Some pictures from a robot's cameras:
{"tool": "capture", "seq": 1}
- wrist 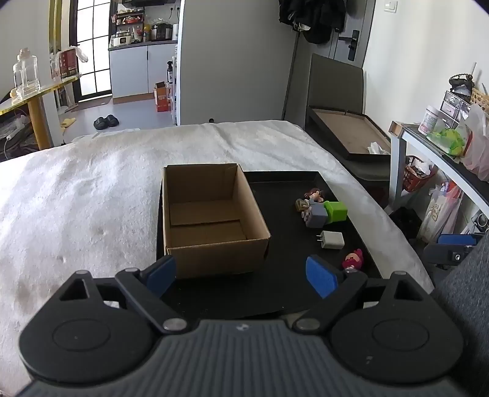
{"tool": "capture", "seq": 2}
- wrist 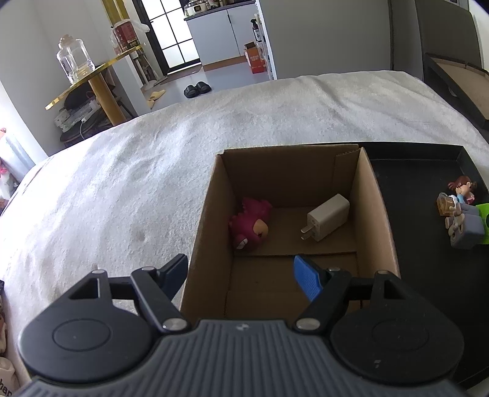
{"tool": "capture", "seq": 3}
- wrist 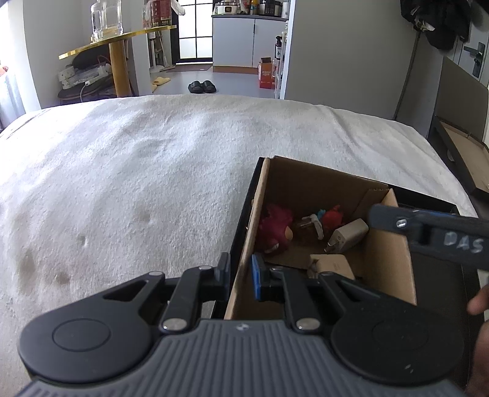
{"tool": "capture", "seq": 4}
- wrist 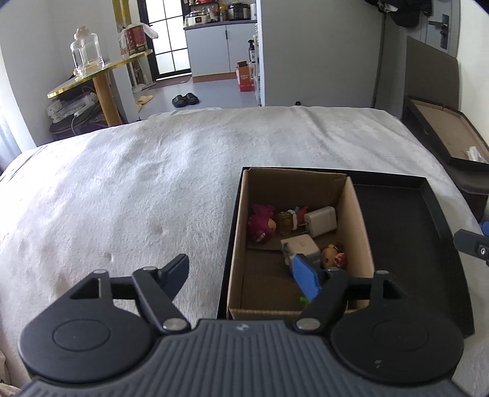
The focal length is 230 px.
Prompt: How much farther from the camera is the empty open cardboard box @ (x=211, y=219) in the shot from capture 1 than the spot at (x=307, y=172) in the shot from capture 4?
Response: 14.4 cm

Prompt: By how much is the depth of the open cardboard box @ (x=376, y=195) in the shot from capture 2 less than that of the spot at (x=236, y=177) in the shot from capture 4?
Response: 30.2 cm

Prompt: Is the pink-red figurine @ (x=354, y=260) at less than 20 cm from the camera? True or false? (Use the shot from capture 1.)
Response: False

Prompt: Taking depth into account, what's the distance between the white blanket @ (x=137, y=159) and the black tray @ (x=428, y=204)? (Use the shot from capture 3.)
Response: ~56.4 cm

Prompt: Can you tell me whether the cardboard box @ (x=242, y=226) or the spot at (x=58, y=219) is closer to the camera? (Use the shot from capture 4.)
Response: The cardboard box @ (x=242, y=226)

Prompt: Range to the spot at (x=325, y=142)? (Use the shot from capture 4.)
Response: ~55.5 cm

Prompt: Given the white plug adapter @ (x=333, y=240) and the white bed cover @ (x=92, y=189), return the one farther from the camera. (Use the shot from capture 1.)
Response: The white bed cover

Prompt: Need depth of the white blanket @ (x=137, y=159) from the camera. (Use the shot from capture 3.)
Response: ~40.5 cm

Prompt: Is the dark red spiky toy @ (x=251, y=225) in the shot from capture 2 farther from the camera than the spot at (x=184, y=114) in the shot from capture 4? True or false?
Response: False

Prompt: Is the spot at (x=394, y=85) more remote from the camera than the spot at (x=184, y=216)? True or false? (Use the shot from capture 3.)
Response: True

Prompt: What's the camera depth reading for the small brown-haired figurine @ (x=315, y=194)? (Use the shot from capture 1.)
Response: ~52.3 cm

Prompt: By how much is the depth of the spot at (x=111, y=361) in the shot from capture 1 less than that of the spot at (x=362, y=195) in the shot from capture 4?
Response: 35.7 cm

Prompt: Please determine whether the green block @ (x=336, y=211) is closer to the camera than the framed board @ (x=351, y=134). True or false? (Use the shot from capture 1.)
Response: True

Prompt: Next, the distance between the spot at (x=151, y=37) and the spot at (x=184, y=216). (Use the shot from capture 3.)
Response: ~311.8 cm

